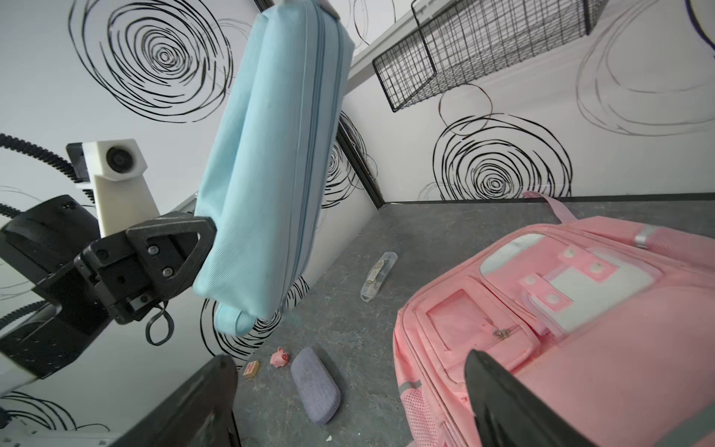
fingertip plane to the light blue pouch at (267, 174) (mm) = 106
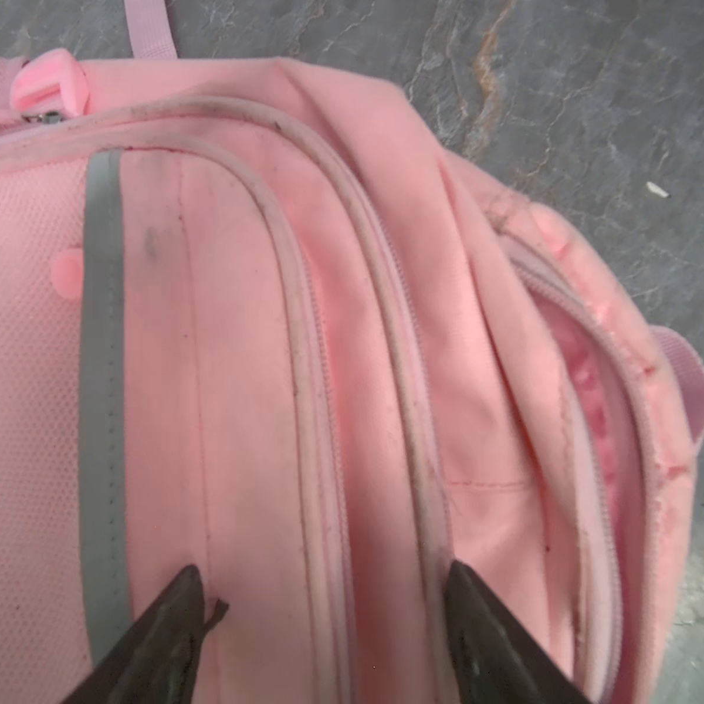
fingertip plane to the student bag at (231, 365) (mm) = 29
